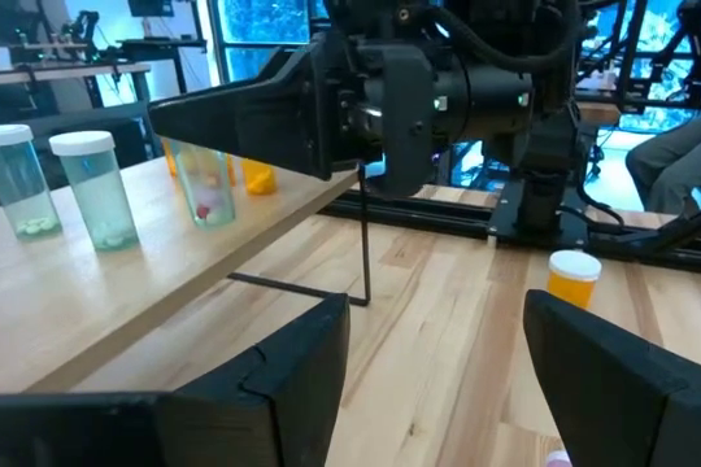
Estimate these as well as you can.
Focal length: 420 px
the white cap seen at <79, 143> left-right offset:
17 cm left
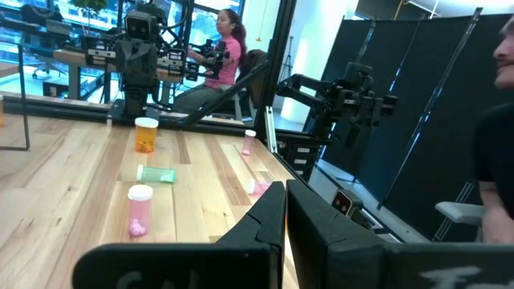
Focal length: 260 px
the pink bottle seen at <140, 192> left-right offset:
16 cm left
